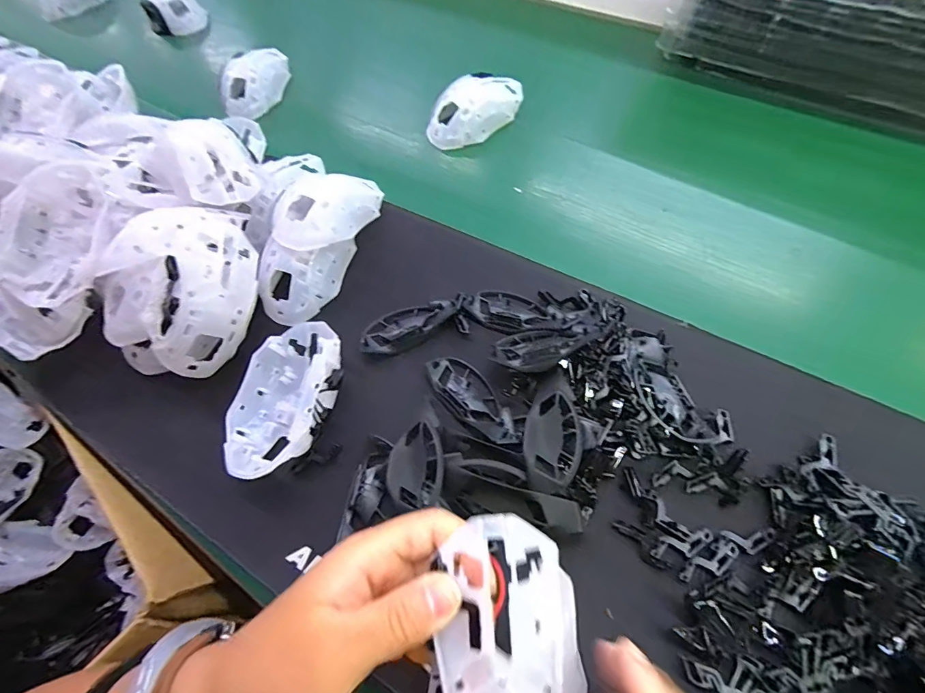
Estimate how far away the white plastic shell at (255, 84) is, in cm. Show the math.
Endpoints: (219, 78), (290, 78)
Actual size ~ 8.6 cm
Size in pixels = 290 - 219 = 71 px
Focal length ~ 430 px
Depth = focal length * actual size / size in pixels = 430 * 8.6 / 71 = 52.1 cm
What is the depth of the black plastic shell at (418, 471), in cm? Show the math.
Endpoints: (418, 421), (418, 509)
Actual size ~ 5.9 cm
Size in pixels = 509 - 421 = 88 px
Depth = focal length * actual size / size in pixels = 430 * 5.9 / 88 = 28.8 cm
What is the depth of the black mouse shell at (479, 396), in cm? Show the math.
Endpoints: (437, 358), (511, 444)
Actual size ~ 8.0 cm
Size in pixels = sqrt((511 - 437)**2 + (444 - 358)**2) = 113 px
Depth = focal length * actual size / size in pixels = 430 * 8.0 / 113 = 30.4 cm
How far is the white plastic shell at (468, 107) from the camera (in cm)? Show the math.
Endpoints: (430, 144), (518, 81)
Actual size ~ 11.4 cm
Size in pixels = sqrt((518 - 430)**2 + (144 - 81)**2) = 108 px
Depth = focal length * actual size / size in pixels = 430 * 11.4 / 108 = 45.4 cm
